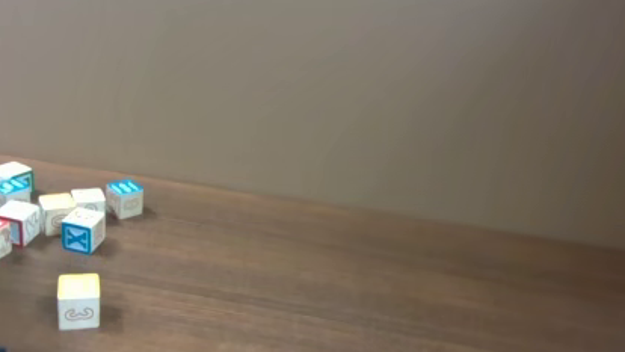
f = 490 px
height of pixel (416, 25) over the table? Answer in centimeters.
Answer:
Its height is 23.2 centimetres.
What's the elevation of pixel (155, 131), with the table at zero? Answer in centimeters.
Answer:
It's 6.1 centimetres up.
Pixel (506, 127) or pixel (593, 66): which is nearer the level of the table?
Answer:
Pixel (506, 127) is lower.
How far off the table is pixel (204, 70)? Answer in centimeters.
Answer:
Its height is 14.5 centimetres.
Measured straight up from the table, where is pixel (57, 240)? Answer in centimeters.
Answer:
It's 0.0 centimetres up.
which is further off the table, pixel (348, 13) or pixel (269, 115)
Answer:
It's pixel (348, 13).
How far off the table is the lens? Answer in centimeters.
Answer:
It's 26.1 centimetres up.
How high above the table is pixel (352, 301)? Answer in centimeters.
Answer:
Its height is 0.0 centimetres.
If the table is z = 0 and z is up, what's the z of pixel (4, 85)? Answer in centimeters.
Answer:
Its height is 9.0 centimetres.
